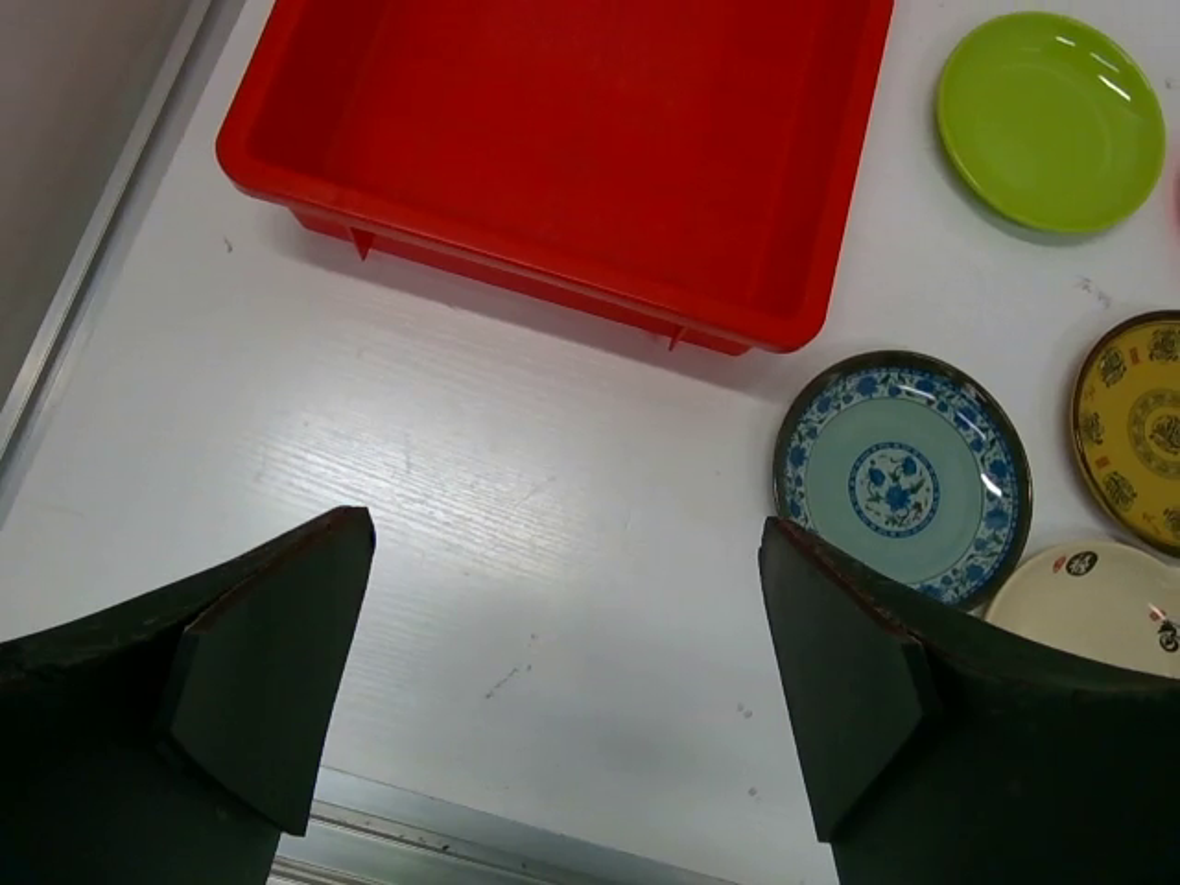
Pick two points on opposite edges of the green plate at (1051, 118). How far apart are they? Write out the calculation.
Actual span ≈ 14.9 cm
Edges: (967, 37), (1136, 207)
Span in pixels = sqrt((1136 - 967)^2 + (207 - 37)^2) = 240 px
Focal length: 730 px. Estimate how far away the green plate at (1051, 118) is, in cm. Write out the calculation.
Distance = focal length * actual span / span in pixels = 730 * 14.9 / 240 = 45.3 cm
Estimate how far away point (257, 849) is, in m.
0.102
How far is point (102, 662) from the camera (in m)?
0.071
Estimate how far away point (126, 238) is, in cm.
38.8
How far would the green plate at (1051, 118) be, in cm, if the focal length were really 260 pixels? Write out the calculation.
Distance = focal length * actual span / span in pixels = 260 * 14.9 / 240 = 16.1 cm
